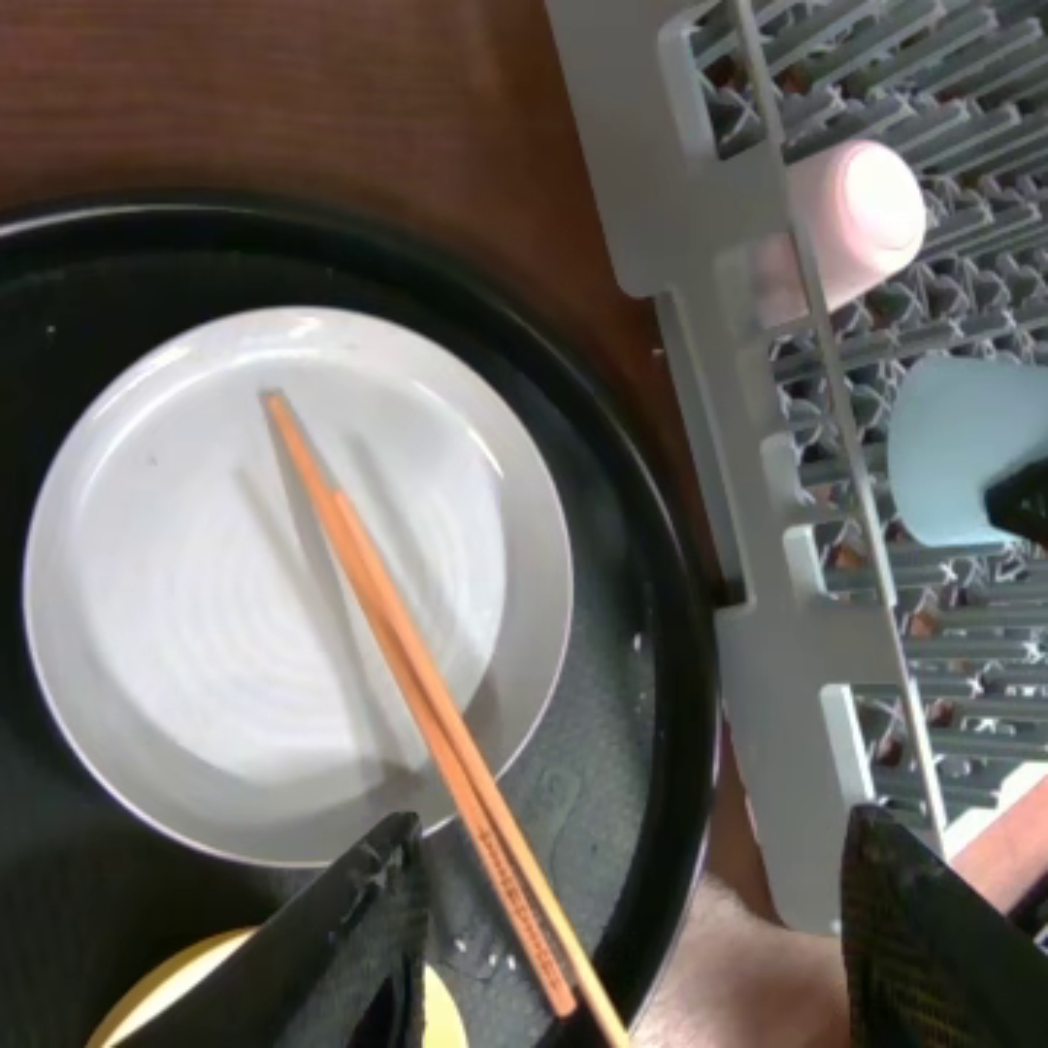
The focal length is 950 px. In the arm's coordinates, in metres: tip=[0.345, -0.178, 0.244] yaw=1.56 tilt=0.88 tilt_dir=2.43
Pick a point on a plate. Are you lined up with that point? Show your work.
Plate: pixel (222, 700)
Going straight down, the gripper lands at: (140, 740)
Error right in the picture: about 0.024 m
Error up in the picture: about 0.012 m
Picture right, in the arm's axes = (cos(yaw), sin(yaw)) = (cos(1.56), sin(1.56)) = (0.011, 1.000)
Picture up, in the arm's axes = (-sin(yaw), cos(yaw)) = (-1.000, 0.011)
Move = error right * picture right + error up * picture up = 0.024 * (0.011, 1.000) + 0.012 * (-1.000, 0.011) = (-0.012, 0.024) m
New position = tip + move = (0.345, -0.178) + (-0.012, 0.024) = (0.333, -0.154) m
Distance to move = sqrt((-0.012)^2 + 0.024^2) = 0.027 m
Lined up (within 0.02 m)? 0.027 >= 0.02, so no
